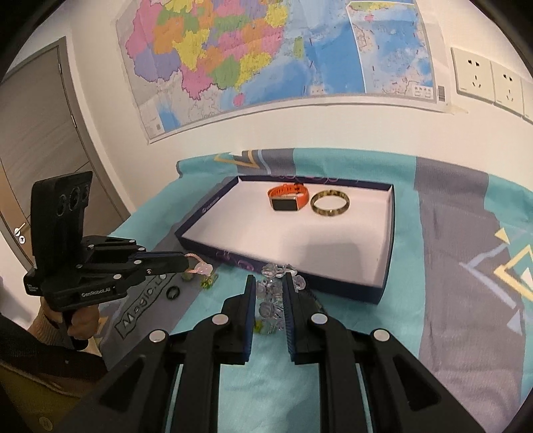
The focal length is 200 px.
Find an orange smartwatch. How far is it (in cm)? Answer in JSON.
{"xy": [282, 200], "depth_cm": 31.2}
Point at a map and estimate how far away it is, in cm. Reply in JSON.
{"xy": [199, 60], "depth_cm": 35.5}
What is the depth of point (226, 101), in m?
0.416
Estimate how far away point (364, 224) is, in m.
0.257
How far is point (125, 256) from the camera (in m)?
0.174
